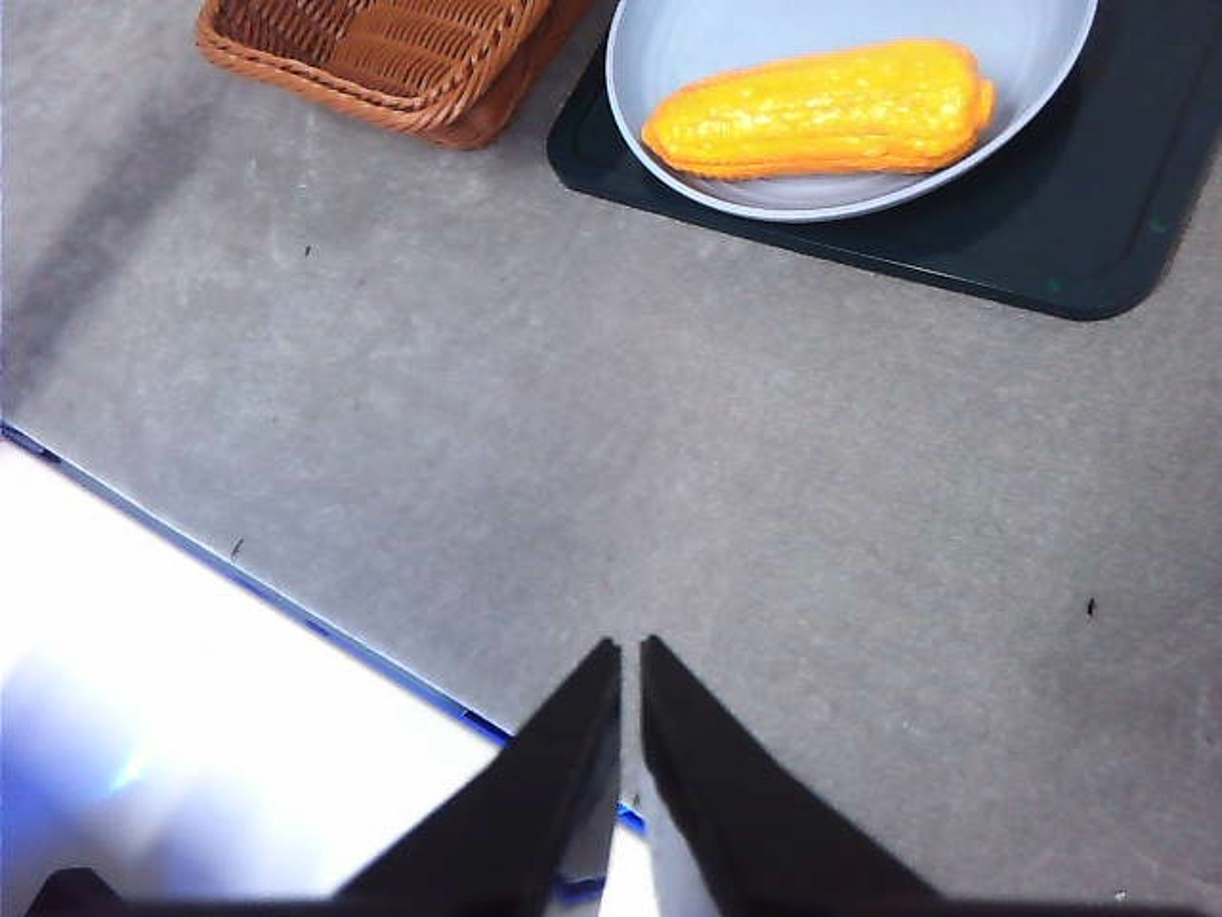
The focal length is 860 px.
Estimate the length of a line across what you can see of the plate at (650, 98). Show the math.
True span ≈ 16.8 cm
Opposite edges: (611, 111), (1039, 111)
Span in pixels = 1039 - 611 = 428 px
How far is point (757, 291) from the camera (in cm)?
35.6
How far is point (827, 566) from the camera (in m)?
0.309
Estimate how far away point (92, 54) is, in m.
0.573
